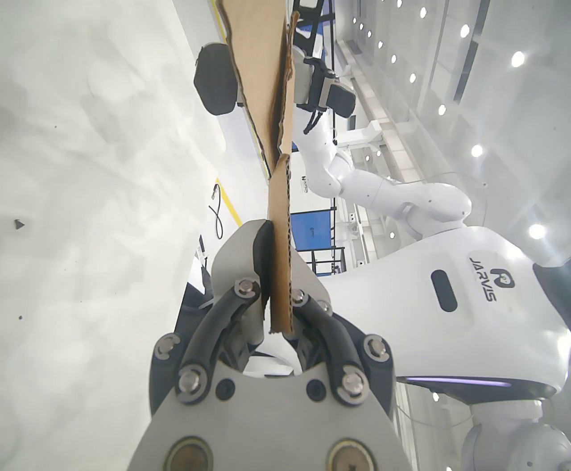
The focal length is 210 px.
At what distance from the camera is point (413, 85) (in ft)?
15.756

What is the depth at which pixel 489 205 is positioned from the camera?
3.638 m

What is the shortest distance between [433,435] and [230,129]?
5809 millimetres

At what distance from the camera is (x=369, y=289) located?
410mm

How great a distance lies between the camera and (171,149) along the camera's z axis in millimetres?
390

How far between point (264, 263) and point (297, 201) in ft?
13.466

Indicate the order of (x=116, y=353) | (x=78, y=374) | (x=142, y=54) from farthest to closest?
1. (x=142, y=54)
2. (x=116, y=353)
3. (x=78, y=374)

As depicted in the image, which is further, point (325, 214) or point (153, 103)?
point (325, 214)

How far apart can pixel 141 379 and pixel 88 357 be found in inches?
3.60

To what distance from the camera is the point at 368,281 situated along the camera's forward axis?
0.422 meters

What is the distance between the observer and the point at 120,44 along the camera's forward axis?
27.4 cm

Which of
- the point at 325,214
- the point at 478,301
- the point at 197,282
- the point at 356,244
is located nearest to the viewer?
the point at 478,301

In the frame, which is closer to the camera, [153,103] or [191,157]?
[153,103]

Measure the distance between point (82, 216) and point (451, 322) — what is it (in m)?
0.503

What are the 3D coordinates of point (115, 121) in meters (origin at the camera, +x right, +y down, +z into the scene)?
(-0.209, -0.156, 0.270)

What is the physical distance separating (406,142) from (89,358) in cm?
670.3

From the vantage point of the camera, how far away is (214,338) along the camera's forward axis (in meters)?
0.072

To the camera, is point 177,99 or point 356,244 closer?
point 177,99

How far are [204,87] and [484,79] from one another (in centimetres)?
545.6

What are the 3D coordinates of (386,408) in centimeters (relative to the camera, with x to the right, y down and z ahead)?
(3.1, 4.7, 5.6)

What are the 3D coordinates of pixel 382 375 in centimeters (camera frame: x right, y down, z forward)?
(3.4, 4.2, 6.4)

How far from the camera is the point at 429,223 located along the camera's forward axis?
471 millimetres

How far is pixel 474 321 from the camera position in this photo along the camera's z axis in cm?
28.2
